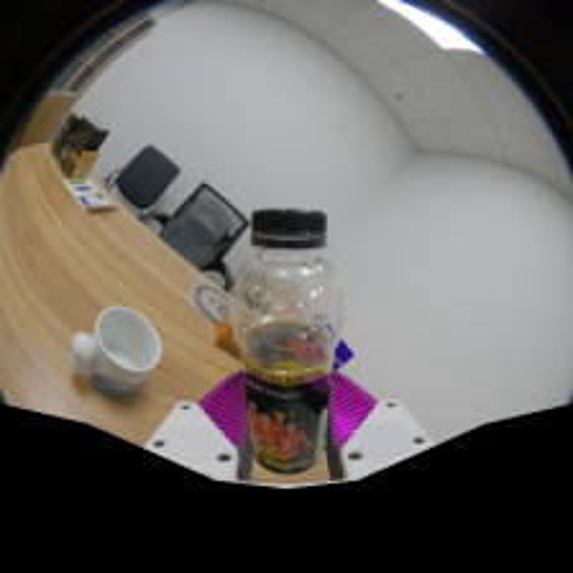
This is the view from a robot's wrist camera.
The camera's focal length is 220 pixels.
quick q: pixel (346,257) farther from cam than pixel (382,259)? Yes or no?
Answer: Yes
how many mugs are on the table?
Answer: One
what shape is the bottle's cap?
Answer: Short cylinder
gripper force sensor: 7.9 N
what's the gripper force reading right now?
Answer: 7.9 N
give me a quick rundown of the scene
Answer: An indoor room with plain white walls and a wood-grain table, seen through a fisheye lens. A clear plastic bottle with a printed label is right at the gripper, with a mug to its left on the table. Some office chairs and a few items on the table are further back.
